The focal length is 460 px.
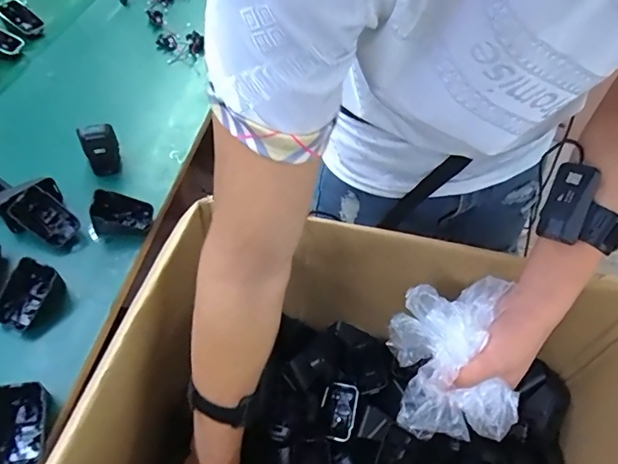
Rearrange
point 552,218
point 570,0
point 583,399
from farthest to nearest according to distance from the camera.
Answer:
point 583,399, point 552,218, point 570,0

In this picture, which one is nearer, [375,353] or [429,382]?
[429,382]

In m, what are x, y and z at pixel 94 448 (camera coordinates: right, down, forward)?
(-0.178, 0.180, 0.382)

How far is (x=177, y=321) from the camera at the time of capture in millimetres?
520

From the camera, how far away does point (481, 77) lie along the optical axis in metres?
0.307

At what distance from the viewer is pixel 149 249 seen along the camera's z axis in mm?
568

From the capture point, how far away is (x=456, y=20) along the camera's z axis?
0.906 ft

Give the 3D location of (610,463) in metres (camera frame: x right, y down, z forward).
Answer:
(0.334, 0.256, 0.511)

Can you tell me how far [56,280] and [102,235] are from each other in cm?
9.3

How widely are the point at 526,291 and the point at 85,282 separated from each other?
0.474 meters

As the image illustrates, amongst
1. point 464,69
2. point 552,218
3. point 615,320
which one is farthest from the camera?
point 615,320

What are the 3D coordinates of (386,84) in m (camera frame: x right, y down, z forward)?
(0.057, -0.109, 0.340)

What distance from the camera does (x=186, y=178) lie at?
0.639m

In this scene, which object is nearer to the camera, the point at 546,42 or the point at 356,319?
the point at 546,42

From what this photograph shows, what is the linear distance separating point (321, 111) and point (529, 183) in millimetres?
436

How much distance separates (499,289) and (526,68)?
0.221m

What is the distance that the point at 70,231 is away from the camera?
548mm

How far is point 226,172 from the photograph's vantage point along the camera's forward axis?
32.7 cm

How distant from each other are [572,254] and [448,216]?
202mm

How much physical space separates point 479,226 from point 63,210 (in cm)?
54.9

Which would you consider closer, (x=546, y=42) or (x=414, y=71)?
(x=546, y=42)

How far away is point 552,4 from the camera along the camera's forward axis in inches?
9.72

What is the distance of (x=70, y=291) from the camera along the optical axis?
19.94 inches
